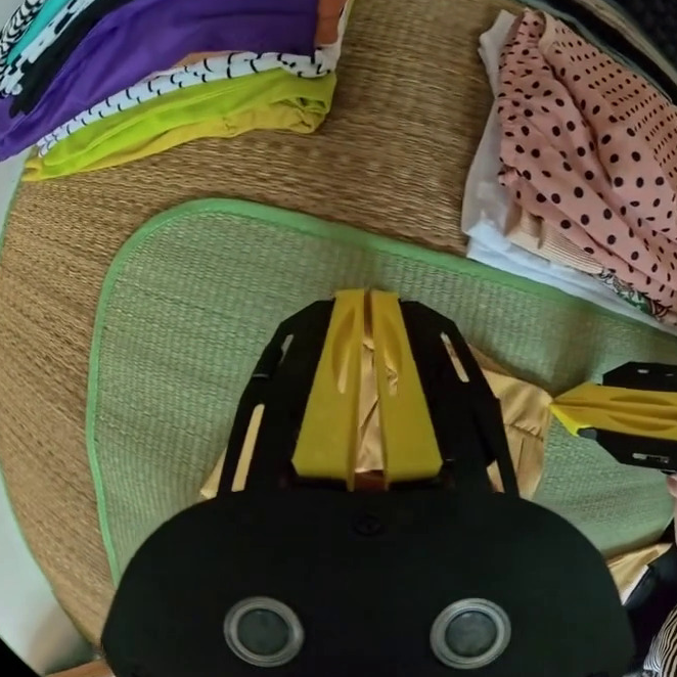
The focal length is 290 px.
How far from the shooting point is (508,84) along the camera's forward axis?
4.92 inches

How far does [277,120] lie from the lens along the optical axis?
0.173 metres

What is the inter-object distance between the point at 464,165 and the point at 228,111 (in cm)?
18.6

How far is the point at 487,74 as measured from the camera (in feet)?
0.535

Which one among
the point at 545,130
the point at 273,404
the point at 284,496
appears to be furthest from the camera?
the point at 545,130

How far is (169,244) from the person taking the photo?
0.191m

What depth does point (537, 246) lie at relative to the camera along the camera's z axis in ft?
0.455

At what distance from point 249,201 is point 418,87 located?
6.70 inches

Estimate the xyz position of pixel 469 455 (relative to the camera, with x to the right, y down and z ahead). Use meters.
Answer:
(0.032, 0.030, 0.064)

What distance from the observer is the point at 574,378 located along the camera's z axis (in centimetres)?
17.9

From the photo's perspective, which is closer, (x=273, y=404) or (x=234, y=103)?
(x=273, y=404)

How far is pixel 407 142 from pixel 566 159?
0.376 feet

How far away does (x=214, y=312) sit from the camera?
7.57 inches

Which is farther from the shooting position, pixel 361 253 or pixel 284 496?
pixel 361 253

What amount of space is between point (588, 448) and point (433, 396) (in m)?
0.236

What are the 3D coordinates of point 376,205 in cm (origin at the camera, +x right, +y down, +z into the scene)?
(2.6, -9.2, 18.3)

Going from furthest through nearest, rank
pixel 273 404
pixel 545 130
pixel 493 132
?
pixel 493 132, pixel 545 130, pixel 273 404

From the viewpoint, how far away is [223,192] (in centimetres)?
19.0

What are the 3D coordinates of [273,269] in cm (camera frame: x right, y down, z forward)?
(-4.5, -4.6, 18.9)

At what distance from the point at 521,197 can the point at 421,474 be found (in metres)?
0.171

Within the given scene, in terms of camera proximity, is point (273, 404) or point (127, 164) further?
point (127, 164)

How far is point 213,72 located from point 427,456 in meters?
0.257

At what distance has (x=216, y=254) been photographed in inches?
7.50
